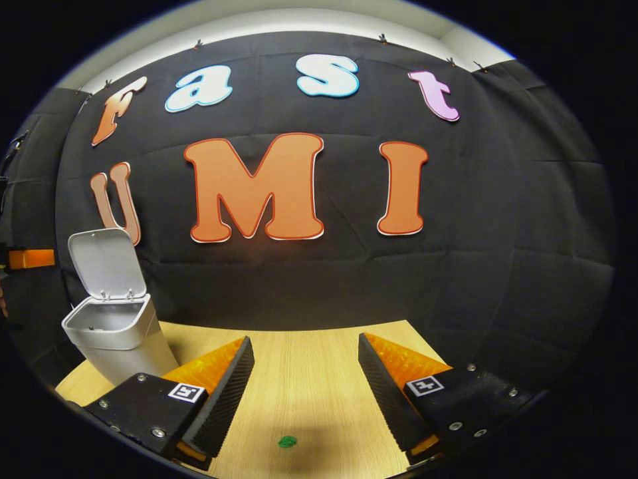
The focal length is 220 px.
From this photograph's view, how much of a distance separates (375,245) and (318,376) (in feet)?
1.763

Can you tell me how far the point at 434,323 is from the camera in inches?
36.76

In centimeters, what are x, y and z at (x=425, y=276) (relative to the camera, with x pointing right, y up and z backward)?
(45.9, -17.2, -83.1)

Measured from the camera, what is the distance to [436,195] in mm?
734

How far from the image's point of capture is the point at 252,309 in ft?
2.455

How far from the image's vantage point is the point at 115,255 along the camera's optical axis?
1.219 ft

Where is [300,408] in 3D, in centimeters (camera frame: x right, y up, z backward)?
(-3.2, -51.5, -40.8)

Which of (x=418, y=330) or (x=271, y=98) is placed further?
(x=418, y=330)

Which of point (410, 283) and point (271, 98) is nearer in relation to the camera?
point (271, 98)

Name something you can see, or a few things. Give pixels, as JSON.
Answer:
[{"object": "garbage bin", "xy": [119, 335]}]

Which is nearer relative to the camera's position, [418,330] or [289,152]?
[289,152]

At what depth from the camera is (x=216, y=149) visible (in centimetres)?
56.7

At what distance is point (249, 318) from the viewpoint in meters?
0.761

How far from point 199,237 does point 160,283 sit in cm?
30.9

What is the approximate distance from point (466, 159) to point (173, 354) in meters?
1.481

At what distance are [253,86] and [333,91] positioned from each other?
275 millimetres

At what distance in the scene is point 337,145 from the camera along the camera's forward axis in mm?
632

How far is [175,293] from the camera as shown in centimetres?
68.8
